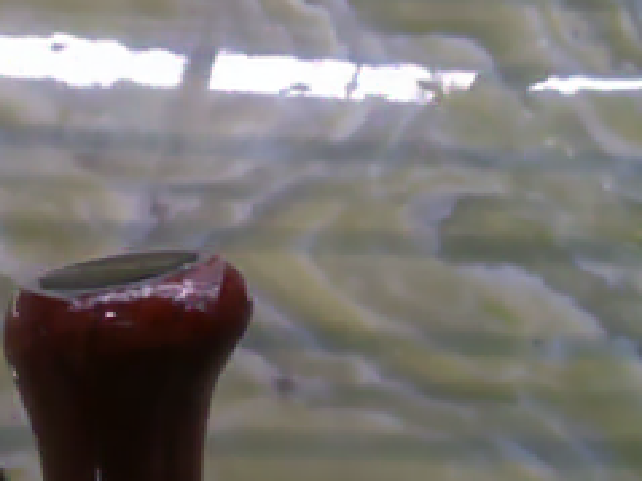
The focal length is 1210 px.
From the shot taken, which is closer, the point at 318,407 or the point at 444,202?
the point at 318,407

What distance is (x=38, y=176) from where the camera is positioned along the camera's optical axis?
0.442 metres

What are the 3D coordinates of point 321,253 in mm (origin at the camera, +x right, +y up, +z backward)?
(0, -5, -457)

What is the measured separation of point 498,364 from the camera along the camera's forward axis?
0.455 m

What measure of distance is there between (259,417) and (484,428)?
0.267 feet

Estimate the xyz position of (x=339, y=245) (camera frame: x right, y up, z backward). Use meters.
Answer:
(0.007, -0.002, -0.460)

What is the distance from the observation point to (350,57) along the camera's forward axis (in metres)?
0.500

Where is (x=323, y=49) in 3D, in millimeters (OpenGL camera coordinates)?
(1, 77, -498)

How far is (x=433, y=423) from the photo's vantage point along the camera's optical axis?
437 mm

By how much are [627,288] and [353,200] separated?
10.9 cm

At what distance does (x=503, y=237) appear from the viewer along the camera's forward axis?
47.9 centimetres

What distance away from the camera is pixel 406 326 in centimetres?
45.2

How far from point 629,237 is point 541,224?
35 millimetres

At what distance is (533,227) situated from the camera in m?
0.484

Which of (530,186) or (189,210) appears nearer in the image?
(189,210)

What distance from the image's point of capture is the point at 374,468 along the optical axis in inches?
16.72

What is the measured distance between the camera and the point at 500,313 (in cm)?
46.4

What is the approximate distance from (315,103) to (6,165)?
0.125m

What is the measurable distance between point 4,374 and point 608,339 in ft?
0.732
